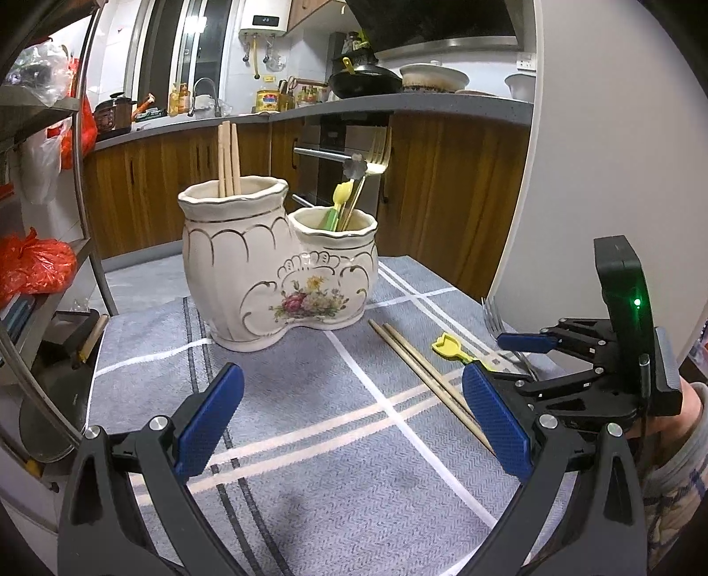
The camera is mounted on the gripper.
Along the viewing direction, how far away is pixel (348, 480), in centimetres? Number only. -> 13.8
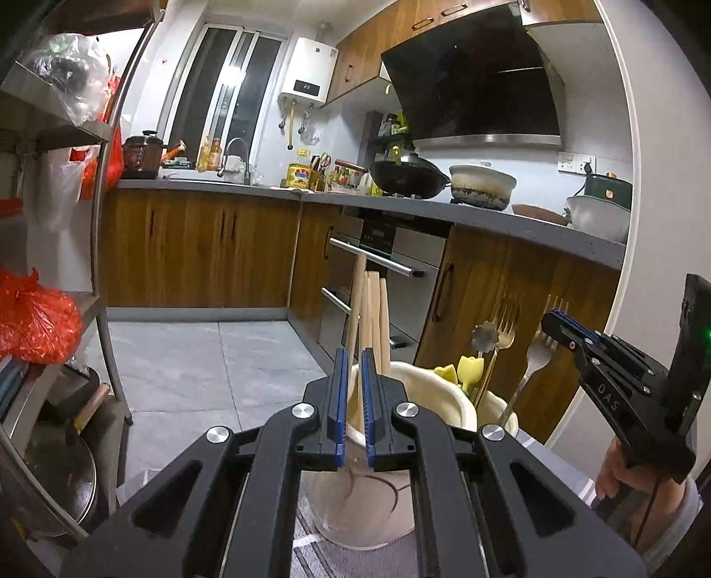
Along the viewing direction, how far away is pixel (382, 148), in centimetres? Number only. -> 170.0
